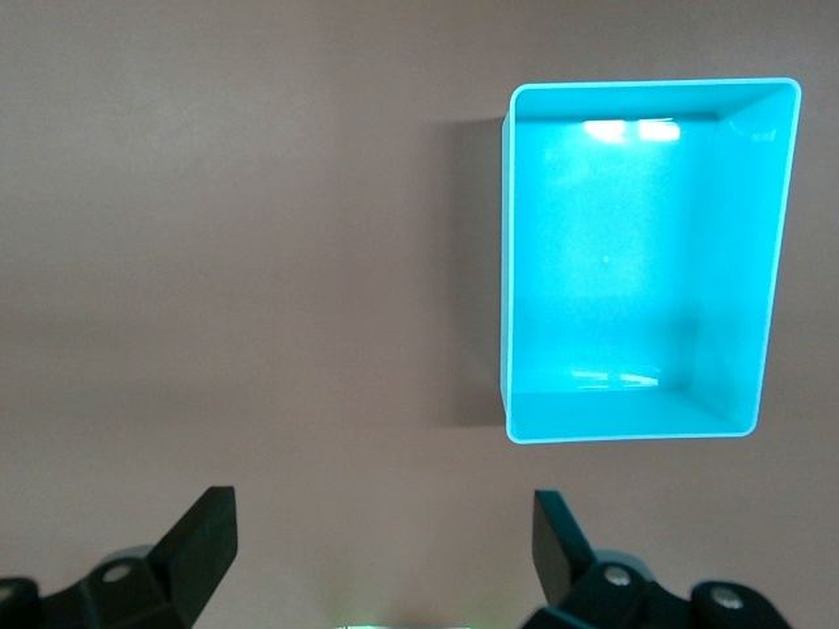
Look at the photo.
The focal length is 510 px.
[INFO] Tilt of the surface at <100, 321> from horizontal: 0 deg
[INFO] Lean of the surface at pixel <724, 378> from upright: 3 deg
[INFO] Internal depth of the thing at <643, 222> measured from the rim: 10.0 cm
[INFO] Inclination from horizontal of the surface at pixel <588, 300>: 1 deg
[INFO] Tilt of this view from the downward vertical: 13 deg
